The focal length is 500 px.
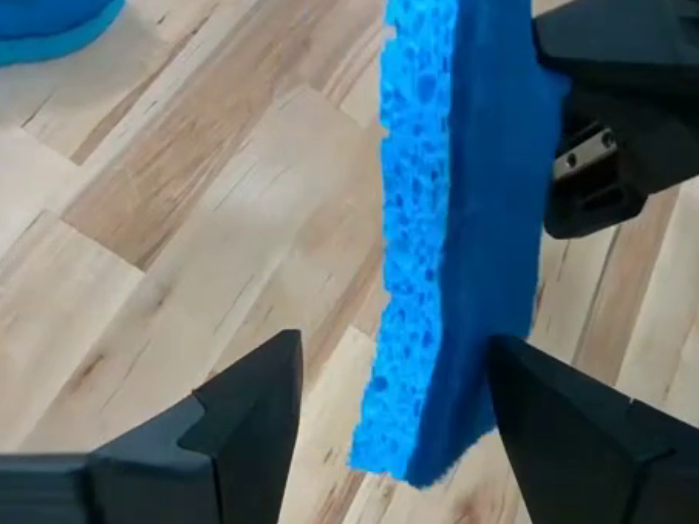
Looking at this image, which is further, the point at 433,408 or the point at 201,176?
the point at 201,176

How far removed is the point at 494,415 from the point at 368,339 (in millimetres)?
132

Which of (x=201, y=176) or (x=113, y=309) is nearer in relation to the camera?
(x=113, y=309)

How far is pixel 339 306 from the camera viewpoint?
24.0cm

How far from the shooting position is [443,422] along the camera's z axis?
0.100 m

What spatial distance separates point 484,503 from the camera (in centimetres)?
25.9

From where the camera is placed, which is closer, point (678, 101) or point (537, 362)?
point (537, 362)

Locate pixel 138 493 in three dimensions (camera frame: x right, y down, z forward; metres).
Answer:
(-0.017, 0.018, 0.039)

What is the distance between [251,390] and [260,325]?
0.150m

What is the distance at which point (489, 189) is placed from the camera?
0.334ft

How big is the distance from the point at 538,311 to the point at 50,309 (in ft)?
0.810

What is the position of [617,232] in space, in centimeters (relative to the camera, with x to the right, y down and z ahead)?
(17.9, -2.0, 32.9)

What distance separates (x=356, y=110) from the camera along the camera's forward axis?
0.258 meters

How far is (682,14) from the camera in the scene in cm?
12.8

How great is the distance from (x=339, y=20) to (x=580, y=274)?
206 millimetres

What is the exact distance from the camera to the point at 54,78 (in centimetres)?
20.2

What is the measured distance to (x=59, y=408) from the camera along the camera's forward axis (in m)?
0.187
